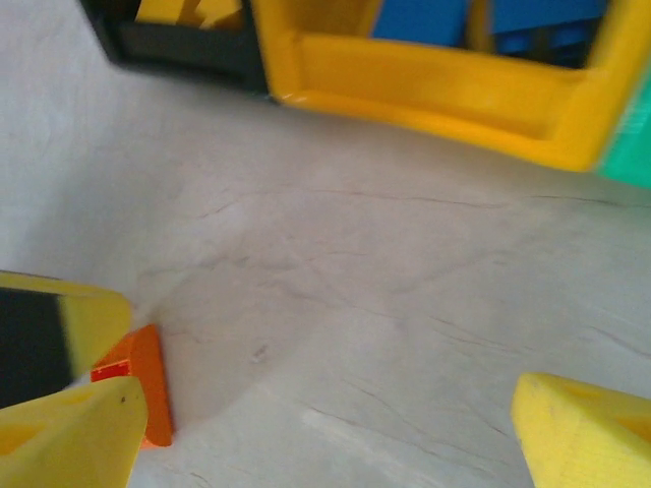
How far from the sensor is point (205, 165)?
0.224 meters

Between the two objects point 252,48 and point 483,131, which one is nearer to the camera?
point 483,131

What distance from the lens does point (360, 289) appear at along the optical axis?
177 millimetres

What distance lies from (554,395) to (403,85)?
0.104 metres

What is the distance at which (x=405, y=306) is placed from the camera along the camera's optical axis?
0.549 feet

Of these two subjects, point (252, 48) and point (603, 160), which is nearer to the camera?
point (603, 160)

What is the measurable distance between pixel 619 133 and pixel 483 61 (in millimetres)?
43

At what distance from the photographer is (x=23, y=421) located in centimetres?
7.0

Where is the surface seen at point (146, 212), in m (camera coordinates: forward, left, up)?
(0.239, 0.104, 0.019)

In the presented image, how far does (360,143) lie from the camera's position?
18.5 centimetres

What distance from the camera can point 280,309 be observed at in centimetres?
19.3

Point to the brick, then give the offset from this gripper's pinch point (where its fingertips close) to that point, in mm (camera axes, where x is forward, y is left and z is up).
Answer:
[154,391], offset (116, 89, -42)

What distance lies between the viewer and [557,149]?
4.71 inches

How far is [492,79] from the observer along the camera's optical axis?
4.72 inches

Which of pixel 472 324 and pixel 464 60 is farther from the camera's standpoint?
pixel 472 324

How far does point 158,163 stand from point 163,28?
7.9 centimetres

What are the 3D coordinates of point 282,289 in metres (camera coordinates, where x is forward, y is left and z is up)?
(0.194, 0.019, -0.021)

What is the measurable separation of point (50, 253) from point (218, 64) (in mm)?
192
